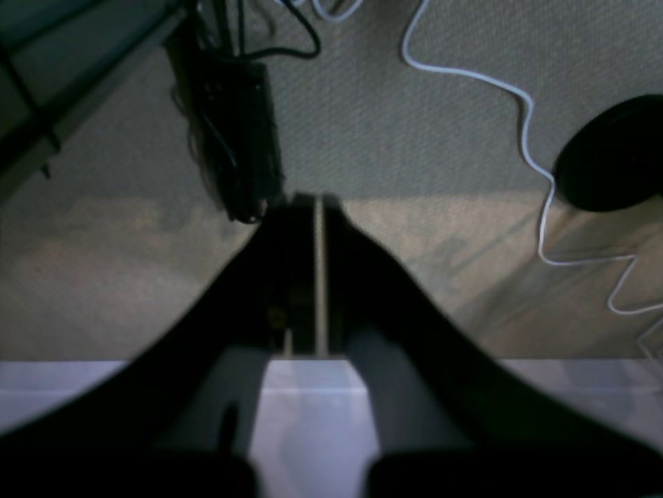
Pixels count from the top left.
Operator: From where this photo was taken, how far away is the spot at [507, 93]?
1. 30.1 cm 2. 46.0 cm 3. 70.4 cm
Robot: 1
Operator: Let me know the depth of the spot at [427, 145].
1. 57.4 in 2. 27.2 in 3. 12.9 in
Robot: 3
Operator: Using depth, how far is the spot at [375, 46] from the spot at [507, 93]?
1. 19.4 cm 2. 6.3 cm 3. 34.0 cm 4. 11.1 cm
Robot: 4
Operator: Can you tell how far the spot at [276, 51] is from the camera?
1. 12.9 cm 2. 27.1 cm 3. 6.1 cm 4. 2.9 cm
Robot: 2
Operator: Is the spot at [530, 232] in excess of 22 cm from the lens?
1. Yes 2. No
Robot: 1
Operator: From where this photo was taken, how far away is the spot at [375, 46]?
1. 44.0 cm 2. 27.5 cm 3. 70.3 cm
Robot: 2
